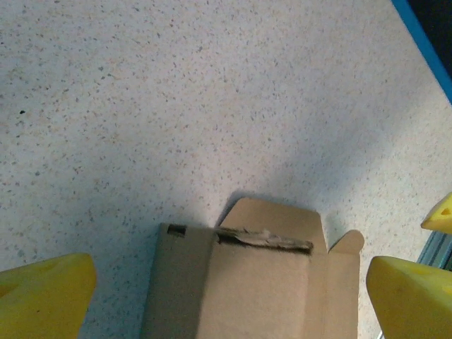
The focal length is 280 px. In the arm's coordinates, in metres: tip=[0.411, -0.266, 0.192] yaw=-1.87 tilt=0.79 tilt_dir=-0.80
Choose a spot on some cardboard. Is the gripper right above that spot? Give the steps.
Cardboard: at (259, 277)
Where the gripper would land: (205, 262)
Gap right in the image ≈ 0.024 m
Gap up in the image ≈ -0.007 m
Image right, in the arm's axes = (cos(yaw), sin(yaw)) = (cos(-1.87), sin(-1.87)) = (-0.295, -0.956)
Image up, in the arm's axes = (-sin(yaw), cos(yaw)) = (0.956, -0.295)
Move = gap right × image right + gap up × image up = 0.024 × (-0.295, -0.956) + (-0.007) × (0.956, -0.295) = (-0.014, -0.021) m
Target = tip + move = (0.411, -0.266) + (-0.014, -0.021) = (0.397, -0.287) m
Length of the move = √((-0.014)² + (-0.021)²) = 0.025 m
Lined up (within 0.02 m)? 0.025 ≥ 0.02, so no
